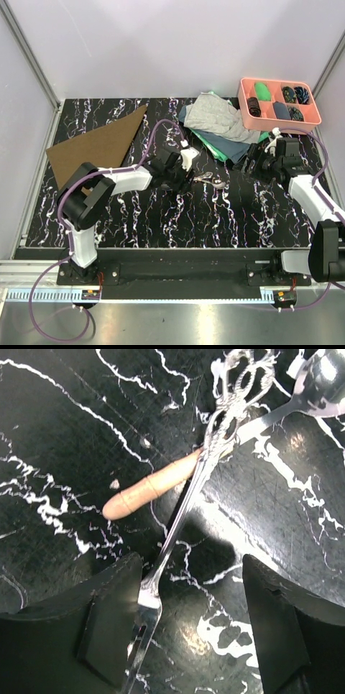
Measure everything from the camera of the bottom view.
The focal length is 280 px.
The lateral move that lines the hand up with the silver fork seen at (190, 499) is 0.002 m to the left.
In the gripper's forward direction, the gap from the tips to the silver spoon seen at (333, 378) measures 0.082 m.
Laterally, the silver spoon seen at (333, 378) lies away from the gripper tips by 0.078 m to the right.
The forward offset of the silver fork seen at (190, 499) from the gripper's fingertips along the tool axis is 0.025 m.
